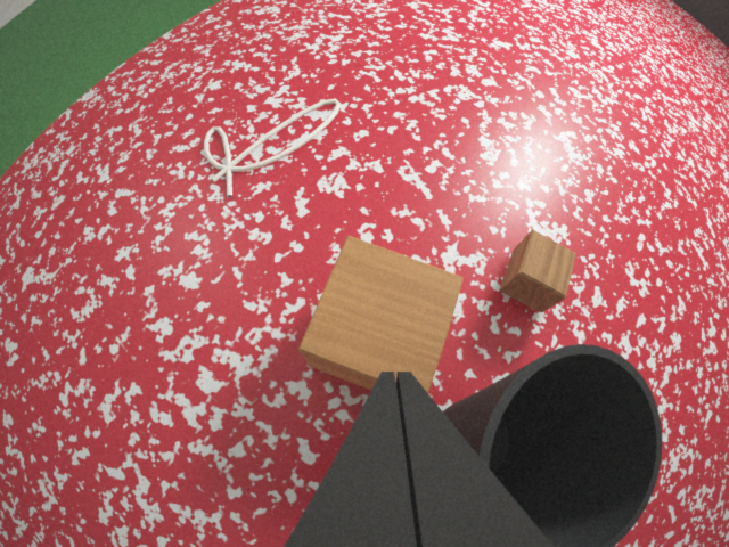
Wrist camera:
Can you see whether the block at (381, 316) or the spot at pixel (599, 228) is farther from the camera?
the spot at pixel (599, 228)
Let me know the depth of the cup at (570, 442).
130 mm
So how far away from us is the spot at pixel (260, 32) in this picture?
297 mm
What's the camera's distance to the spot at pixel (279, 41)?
291 mm
